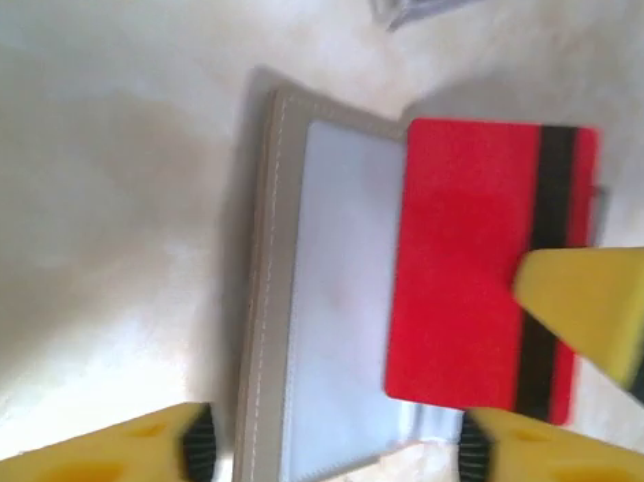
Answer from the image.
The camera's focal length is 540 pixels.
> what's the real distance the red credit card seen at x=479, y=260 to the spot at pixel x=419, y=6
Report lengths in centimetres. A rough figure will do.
About 7 cm, straight-line.
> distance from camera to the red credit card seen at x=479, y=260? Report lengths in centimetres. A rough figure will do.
15 cm from the camera.
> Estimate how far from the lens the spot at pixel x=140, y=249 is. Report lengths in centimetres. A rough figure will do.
I'd say 12 cm.
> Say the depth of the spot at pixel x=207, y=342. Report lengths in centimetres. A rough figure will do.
It's about 13 cm away.
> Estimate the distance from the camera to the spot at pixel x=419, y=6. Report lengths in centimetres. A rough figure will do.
15 cm or so.
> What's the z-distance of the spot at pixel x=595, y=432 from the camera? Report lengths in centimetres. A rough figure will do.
It's 28 cm away.
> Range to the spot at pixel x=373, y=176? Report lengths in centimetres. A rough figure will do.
Depth: 15 cm.
